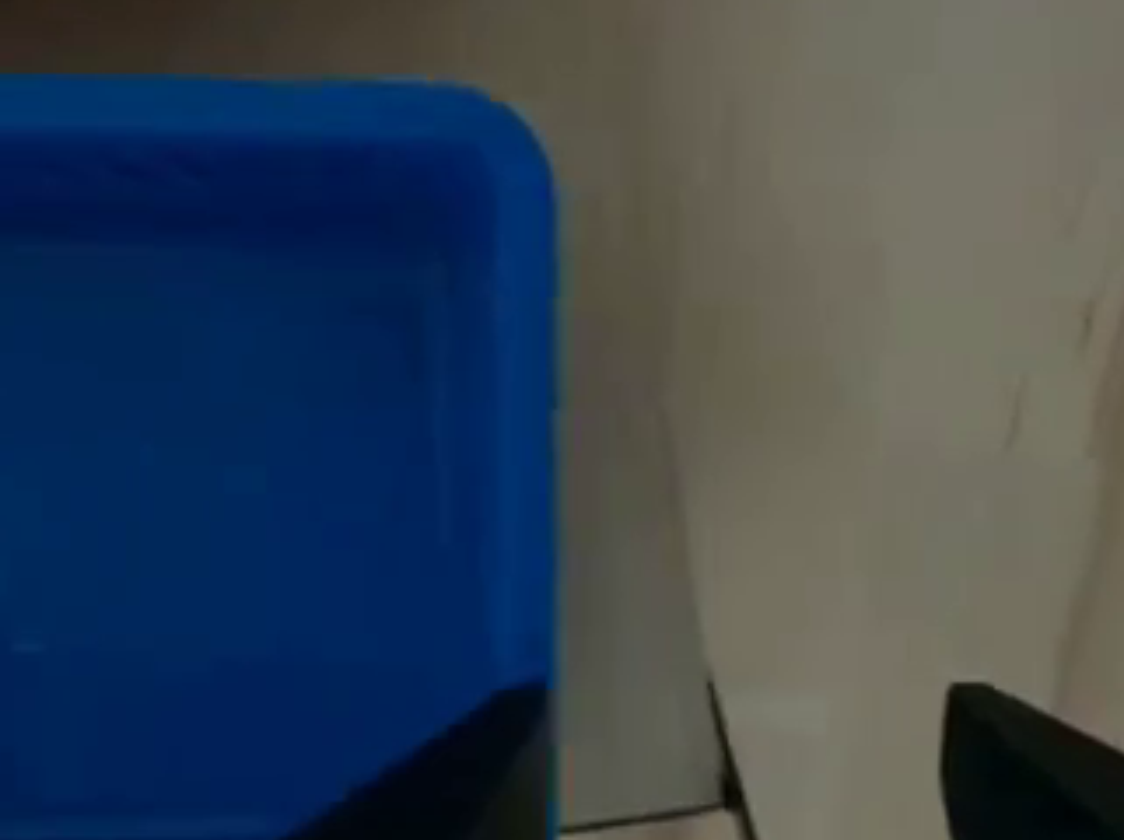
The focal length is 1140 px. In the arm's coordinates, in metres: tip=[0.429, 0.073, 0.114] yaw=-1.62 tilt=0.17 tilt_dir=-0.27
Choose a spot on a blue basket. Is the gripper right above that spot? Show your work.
Blue basket: at (47, 362)
Where the gripper would land: (702, 546)
Error right in the picture ≈ -0.094 m
Error up in the picture ≈ 0.035 m
Picture right, in the arm's axes = (cos(yaw), sin(yaw)) = (cos(-1.62), sin(-1.62)) = (-0.049, -0.999)
Picture up, in the arm's axes = (-sin(yaw), cos(yaw)) = (0.999, -0.049)
Move = error right × picture right + error up × picture up = -0.094 × (-0.049, -0.999) + 0.035 × (0.999, -0.049) = (0.040, 0.092) m
New position = tip + move = (0.429, 0.073) + (0.040, 0.092) = (0.469, 0.165) m
Distance to move = √(0.040² + 0.092²) = 0.100 m
Lined up (within 0.02 m)? 0.100 ≥ 0.02, so no
